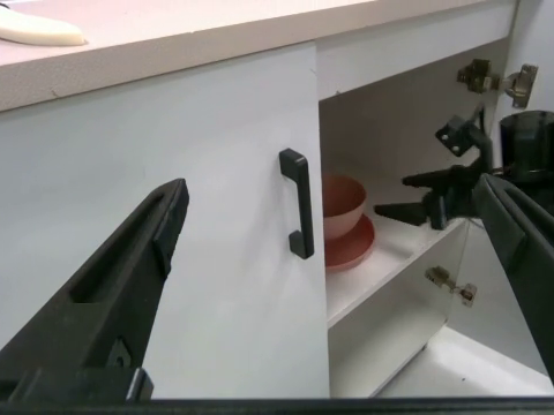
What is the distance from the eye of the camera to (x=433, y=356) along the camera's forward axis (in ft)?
2.840

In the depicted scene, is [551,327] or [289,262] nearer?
[551,327]

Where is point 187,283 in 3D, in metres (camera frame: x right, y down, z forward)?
(-0.064, 0.055, 0.281)

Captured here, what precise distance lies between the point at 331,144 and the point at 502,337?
21.37 inches

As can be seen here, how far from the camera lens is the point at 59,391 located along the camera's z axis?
2.54 inches

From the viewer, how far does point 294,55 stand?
274 millimetres

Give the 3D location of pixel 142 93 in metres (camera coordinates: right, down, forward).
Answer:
(-0.072, -0.062, 0.214)

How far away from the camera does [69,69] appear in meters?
0.183

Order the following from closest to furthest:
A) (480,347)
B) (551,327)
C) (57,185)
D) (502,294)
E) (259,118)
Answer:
(551,327) < (57,185) < (259,118) < (502,294) < (480,347)

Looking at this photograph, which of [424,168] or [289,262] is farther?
[424,168]

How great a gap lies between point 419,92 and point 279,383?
0.517 meters

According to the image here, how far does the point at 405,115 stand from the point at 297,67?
0.470 m

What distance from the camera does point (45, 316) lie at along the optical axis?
0.260 ft

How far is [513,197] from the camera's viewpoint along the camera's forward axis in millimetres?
114

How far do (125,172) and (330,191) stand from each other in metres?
0.468

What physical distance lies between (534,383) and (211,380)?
82.4 cm

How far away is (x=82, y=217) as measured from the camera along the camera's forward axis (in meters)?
0.217

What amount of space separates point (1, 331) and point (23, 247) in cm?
4.9

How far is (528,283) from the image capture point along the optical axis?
9.8cm

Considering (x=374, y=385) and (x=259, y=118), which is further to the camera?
(x=374, y=385)

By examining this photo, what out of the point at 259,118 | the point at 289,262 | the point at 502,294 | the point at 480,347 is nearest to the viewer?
the point at 259,118

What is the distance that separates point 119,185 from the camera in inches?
8.80

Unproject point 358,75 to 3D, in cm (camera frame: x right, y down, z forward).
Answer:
(7.4, -11.8, 33.6)
